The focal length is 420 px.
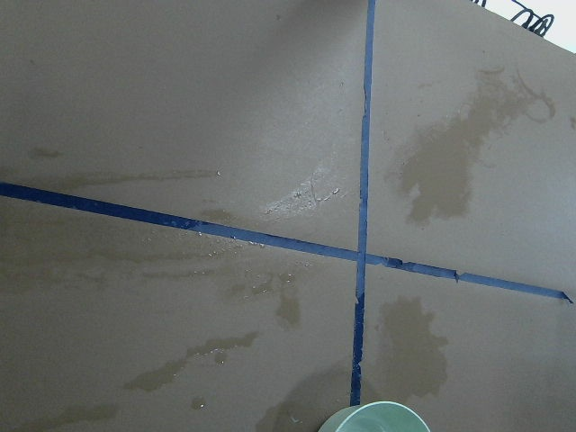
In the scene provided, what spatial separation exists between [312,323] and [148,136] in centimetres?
22.2

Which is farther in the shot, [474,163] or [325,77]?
[474,163]

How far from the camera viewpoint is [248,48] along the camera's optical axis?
0.423 metres

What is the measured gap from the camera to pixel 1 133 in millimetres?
316

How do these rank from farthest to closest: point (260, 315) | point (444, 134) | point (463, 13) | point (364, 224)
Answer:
point (463, 13), point (444, 134), point (364, 224), point (260, 315)

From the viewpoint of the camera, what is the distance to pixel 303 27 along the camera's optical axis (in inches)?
17.99

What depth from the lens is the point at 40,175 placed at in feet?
1.054

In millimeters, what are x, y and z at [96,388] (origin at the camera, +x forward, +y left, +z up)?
(306, 140, -124)

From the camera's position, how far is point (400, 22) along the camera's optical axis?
52.2 cm

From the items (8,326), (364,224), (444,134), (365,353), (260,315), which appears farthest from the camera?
(444,134)

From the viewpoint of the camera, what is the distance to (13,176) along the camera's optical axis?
313 millimetres

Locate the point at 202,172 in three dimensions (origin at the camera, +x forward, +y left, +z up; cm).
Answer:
(37.5, 7.7, 4.1)

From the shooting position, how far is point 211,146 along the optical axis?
384 millimetres

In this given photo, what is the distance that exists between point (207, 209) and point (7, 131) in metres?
0.163

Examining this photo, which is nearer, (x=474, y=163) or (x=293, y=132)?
(x=293, y=132)

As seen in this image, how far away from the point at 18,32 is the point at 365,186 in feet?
1.117

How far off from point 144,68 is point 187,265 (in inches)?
7.07

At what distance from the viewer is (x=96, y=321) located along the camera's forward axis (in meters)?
0.315

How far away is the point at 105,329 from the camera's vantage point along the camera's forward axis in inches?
12.47

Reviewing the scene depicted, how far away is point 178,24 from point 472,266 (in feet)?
1.331

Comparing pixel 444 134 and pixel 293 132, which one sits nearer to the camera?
pixel 293 132

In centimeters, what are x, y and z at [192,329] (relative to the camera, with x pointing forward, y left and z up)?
(34.2, 7.9, -9.1)

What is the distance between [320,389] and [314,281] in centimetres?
9.6
